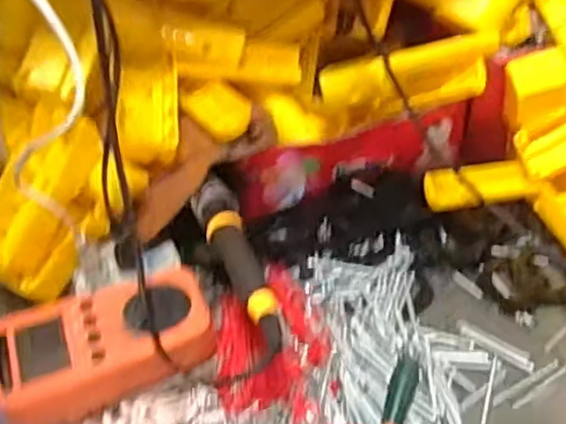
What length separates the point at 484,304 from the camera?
1.622 ft

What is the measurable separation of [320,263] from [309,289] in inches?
1.16

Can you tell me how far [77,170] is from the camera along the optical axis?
0.482m

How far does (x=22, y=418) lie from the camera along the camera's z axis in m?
0.433

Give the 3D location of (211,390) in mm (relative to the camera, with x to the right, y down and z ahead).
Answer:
(-45, 116, 441)

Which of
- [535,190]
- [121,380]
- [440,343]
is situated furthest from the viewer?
[535,190]

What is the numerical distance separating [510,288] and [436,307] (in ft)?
0.198

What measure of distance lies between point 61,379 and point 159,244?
0.139 meters

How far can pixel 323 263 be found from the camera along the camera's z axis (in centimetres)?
52.3

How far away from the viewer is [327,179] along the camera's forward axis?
54.3 cm

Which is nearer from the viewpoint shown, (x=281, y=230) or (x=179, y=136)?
(x=179, y=136)

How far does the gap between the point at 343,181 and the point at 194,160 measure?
12.5cm

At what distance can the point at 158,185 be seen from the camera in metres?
0.501

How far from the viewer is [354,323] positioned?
478 millimetres

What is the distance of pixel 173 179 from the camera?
0.503 meters

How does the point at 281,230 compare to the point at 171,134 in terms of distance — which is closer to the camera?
the point at 171,134

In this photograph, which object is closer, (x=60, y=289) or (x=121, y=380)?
(x=121, y=380)

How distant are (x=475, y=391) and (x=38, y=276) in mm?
311

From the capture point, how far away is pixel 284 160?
1.744ft

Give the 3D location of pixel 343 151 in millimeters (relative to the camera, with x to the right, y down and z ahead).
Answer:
(50, -49, 539)

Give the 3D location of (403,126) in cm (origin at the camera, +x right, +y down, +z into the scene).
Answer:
(10.1, -7.1, 54.7)

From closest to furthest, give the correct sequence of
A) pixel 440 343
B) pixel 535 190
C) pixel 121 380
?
pixel 121 380 → pixel 440 343 → pixel 535 190

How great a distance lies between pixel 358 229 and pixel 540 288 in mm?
149
